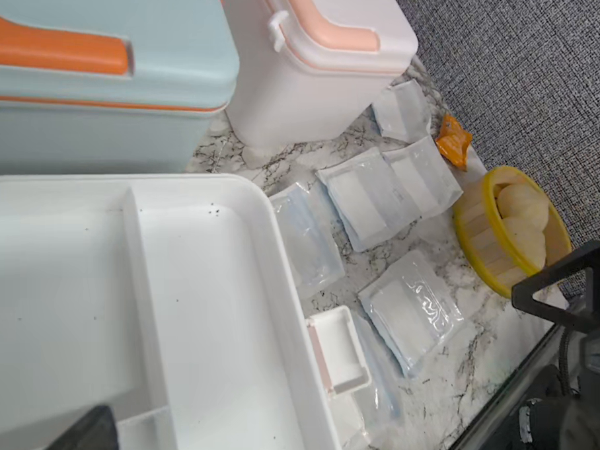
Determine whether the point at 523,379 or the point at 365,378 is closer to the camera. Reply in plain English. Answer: The point at 365,378 is in front.
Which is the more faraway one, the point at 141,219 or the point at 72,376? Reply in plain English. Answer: Farther: the point at 141,219
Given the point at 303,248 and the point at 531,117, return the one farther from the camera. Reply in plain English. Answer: The point at 531,117 is farther.
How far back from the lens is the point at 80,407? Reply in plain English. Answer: 20.5 cm from the camera.
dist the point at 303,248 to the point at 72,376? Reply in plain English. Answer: I'd say 23.2 cm.
